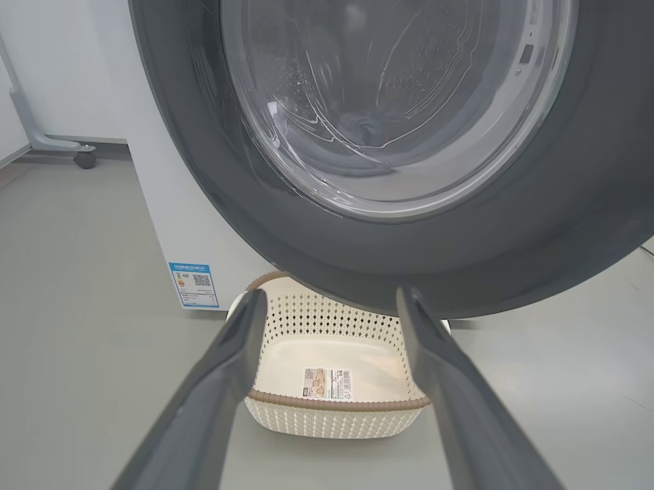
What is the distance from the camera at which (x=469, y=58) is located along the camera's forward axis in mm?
369

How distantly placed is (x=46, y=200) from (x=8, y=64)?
0.40m

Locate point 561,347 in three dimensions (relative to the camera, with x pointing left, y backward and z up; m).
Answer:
(-0.450, -0.623, -0.197)

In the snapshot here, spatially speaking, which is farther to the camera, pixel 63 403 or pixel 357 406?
pixel 63 403

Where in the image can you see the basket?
(332, 398)

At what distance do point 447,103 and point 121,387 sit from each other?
61.2cm

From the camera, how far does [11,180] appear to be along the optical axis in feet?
3.22

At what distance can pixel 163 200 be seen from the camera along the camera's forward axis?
47.0 cm

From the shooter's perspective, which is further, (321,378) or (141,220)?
(141,220)

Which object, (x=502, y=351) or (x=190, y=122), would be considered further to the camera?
(x=502, y=351)

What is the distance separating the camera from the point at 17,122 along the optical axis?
96.3cm

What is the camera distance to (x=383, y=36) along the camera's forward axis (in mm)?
365

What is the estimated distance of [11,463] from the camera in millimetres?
399

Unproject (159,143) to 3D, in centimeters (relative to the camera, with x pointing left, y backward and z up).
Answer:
(20.9, -41.9, 12.7)

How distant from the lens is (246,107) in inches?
15.41

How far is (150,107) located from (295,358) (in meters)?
0.42

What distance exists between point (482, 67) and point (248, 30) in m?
0.26

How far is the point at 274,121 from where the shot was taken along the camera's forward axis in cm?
40.8
